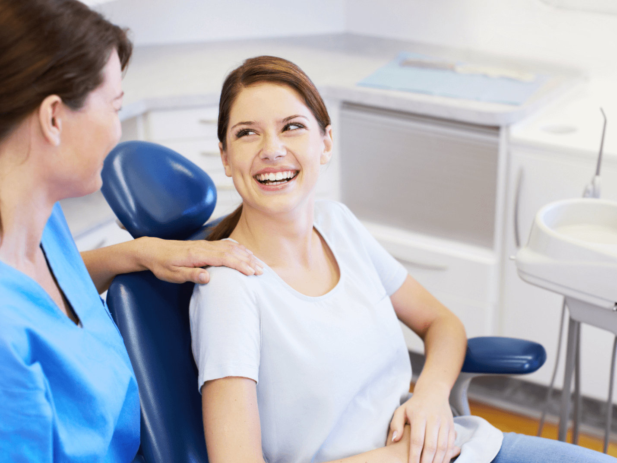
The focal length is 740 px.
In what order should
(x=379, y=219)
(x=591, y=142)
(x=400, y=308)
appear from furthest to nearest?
(x=379, y=219) → (x=591, y=142) → (x=400, y=308)

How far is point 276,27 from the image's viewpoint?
2927 mm

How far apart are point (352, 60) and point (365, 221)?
22.0 inches

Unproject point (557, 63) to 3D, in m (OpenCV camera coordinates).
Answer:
(0.85, -0.57, 2.47)

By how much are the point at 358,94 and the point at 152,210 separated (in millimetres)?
1102

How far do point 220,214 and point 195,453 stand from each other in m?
1.36

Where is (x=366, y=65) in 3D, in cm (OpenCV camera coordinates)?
(20, -56, 246)

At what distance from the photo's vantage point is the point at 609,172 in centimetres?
193

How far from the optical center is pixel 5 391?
0.83 metres

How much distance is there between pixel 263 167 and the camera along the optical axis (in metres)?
1.20

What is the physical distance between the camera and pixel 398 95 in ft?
7.10

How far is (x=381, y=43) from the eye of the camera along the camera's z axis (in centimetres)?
276

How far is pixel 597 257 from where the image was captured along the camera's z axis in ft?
4.29

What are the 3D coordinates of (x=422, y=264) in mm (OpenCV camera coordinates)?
(365, 105, 2353)

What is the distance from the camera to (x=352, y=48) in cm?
270

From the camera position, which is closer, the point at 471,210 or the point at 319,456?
the point at 319,456

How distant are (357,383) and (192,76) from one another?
4.86ft

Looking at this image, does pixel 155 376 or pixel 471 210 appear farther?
pixel 471 210

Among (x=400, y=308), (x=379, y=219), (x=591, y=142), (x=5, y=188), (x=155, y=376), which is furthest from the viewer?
(x=379, y=219)

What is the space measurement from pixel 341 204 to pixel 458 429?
466mm

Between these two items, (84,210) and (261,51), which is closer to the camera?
(84,210)

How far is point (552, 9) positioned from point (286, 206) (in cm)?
165

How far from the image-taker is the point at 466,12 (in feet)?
8.55
